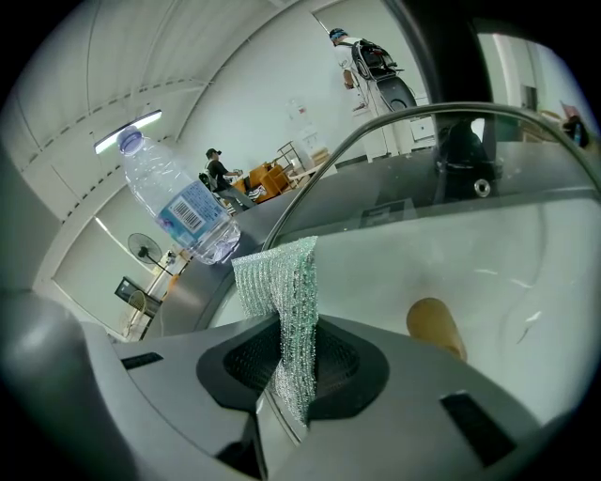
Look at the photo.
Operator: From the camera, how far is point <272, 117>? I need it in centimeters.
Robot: Roughly 183.3 centimeters.
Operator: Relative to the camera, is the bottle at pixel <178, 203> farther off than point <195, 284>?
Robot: no
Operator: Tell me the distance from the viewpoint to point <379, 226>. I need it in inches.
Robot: 3.6 inches or so.
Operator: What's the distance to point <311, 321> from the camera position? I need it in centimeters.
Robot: Its depth is about 8.8 centimeters.
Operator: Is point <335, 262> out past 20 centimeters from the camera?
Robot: no
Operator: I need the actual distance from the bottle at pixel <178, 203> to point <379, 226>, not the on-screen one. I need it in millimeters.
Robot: Looks like 177 millimeters.
